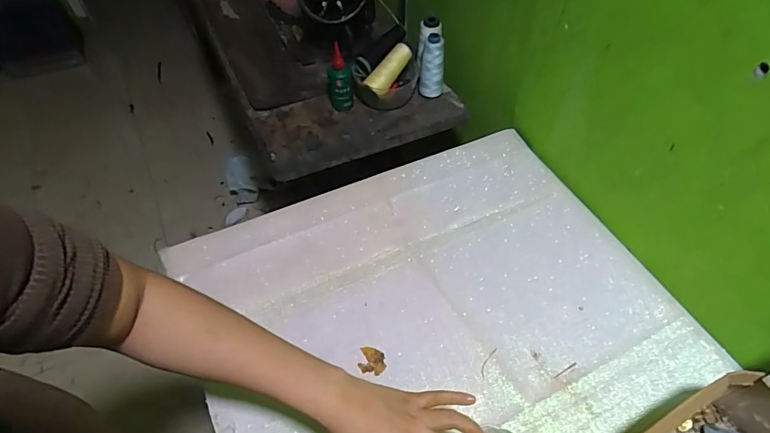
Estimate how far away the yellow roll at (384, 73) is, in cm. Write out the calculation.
Edge pixels: (410, 48), (372, 90)
Actual size ~ 10.5 cm
Size in the image = sqrt((410 - 372)**2 + (90 - 48)**2) = 57 px
Focal length ~ 430 px
Distance = focal length * actual size / size in the image = 430 * 10.5 / 57 = 79.2 cm
